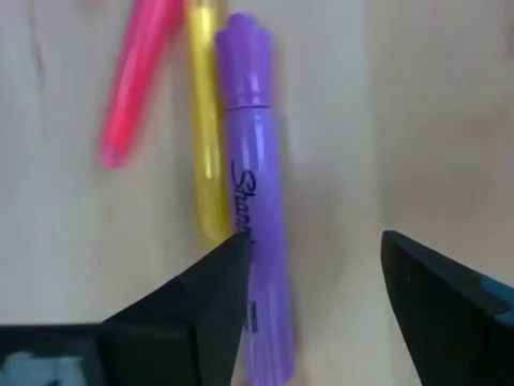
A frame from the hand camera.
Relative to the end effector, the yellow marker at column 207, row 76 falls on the left.
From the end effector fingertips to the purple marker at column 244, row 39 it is sixty-nine millimetres.
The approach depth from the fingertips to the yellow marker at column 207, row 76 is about twenty-five millimetres.
